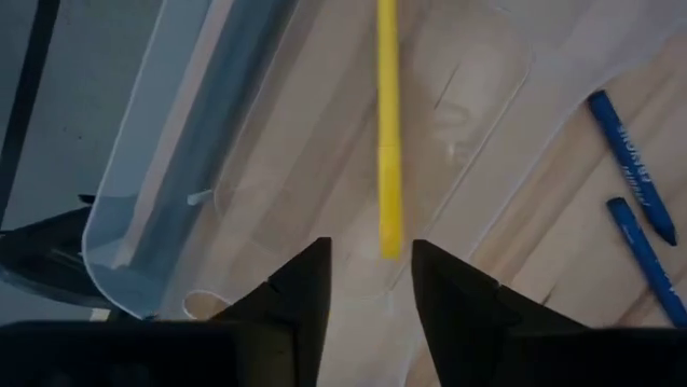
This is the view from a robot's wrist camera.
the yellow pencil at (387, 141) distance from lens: 0.182 metres.
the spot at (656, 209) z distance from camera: 0.171 metres.
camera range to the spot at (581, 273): 0.186 metres.
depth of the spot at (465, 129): 0.179 metres.
